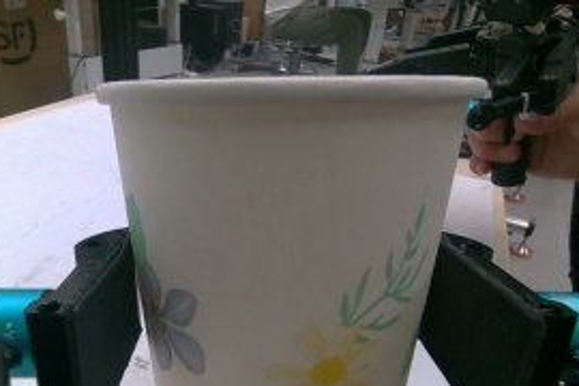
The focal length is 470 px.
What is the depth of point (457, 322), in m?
0.086
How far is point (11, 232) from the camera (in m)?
0.320
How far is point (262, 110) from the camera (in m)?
0.064
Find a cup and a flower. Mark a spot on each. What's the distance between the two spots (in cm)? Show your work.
Cup: pixel (288, 172), depth ≈ 6.7 cm
Flower: pixel (329, 380), depth ≈ 8.2 cm
Offset across the image ≈ 3.5 cm
Depth offset = 8.2 - 6.7 = 1.5 cm
Straight-line distance = sqrt(offset across the image^2 + depth offset^2) = sqrt(3.5^2 + 1.5^2) = 3.8 cm
